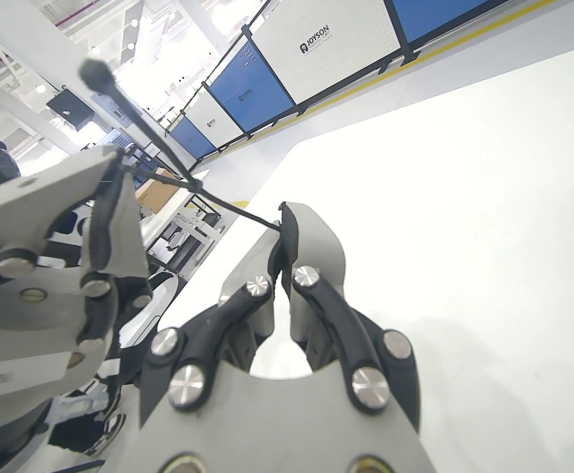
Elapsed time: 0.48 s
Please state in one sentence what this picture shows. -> Two robotic grippers are seen above a white table in a bright indoor facility, with a thin dark cord-like item held between them.
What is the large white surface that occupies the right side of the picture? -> A white tabletop
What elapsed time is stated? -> 0.48 s
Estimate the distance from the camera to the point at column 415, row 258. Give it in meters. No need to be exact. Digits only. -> 0.25
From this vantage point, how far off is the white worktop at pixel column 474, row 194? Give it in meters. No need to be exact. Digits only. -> 0.25
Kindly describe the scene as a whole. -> A grey and black gripper extends from the bottom of the view over a white tabletop, while another gripper is visible at the left, and a thin dark cord-like item runs between them. Behind the table, blue and white partition panels stand along a grey floor marked with a yellow line. The surroundings appear to be a brightly lit industrial or laboratory space.
